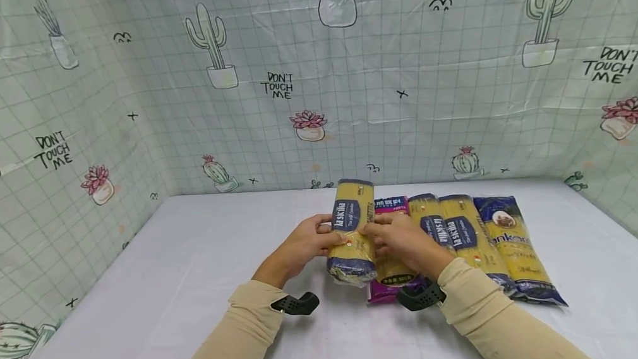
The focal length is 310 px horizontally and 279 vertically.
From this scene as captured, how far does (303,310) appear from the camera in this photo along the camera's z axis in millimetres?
425

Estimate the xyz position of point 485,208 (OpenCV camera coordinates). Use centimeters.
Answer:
(34.2, 6.7, 64.4)

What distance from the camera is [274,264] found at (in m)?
0.439

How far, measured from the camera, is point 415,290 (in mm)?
455

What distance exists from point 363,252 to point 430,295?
0.111 m

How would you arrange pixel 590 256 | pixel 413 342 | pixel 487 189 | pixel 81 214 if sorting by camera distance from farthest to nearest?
pixel 487 189 → pixel 590 256 → pixel 81 214 → pixel 413 342

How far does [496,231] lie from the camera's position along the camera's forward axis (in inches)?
22.62

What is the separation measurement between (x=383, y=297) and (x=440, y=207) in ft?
0.903

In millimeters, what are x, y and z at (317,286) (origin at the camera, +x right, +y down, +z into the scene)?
(-3, 206, 526)

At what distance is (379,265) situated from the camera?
0.526 meters

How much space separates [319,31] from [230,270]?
53.0cm

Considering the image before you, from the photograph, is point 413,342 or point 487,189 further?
point 487,189

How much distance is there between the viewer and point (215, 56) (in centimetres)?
61.4

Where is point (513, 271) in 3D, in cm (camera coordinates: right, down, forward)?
(30.6, 16.1, 49.0)

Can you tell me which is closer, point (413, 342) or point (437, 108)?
point (413, 342)

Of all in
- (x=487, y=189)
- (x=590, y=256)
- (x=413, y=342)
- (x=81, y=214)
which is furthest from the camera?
(x=487, y=189)

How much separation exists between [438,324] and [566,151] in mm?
522

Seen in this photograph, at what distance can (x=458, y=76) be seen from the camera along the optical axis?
1.967 feet

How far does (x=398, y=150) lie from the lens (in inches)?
28.76

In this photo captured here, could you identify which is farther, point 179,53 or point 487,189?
point 487,189

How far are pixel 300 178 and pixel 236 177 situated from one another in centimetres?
16.9

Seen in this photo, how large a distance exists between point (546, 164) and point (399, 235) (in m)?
0.499

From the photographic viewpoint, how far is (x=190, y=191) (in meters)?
0.829
